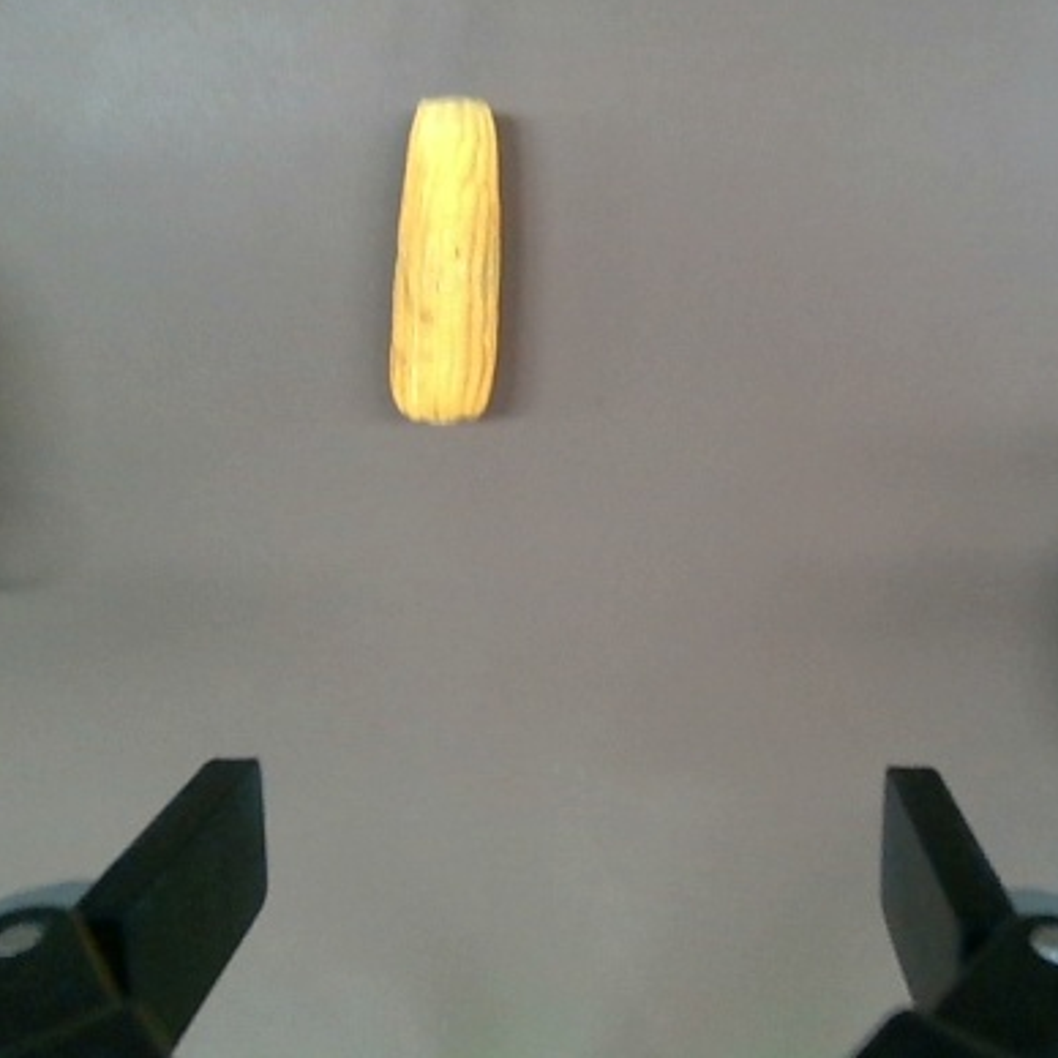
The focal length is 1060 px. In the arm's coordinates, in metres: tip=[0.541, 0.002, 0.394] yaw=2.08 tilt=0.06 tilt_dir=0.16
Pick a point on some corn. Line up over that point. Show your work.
Corn: pixel (448, 214)
Going straight down, the gripper lands at: (639, 394)
Gap right in the image ≈ -0.088 m
Gap up in the image ≈ 0.094 m
Image right, in the arm's axes = (cos(yaw), sin(yaw)) = (cos(2.08), sin(2.08)) = (-0.487, 0.873)
Image up, in the arm's axes = (-sin(yaw), cos(yaw)) = (-0.873, -0.487)
Move = gap right * image right + gap up * image up = -0.088 * (-0.487, 0.873) + 0.094 * (-0.873, -0.487) = (-0.039, -0.123) m
Goal = tip + move = (0.541, 0.002) + (-0.039, -0.123) = (0.502, -0.121) m
Length of the move = sqrt((-0.039)^2 + (-0.123)^2) = 0.129 m
Lined up before the move (within 0.02 m)? 0.129 >= 0.02, so no
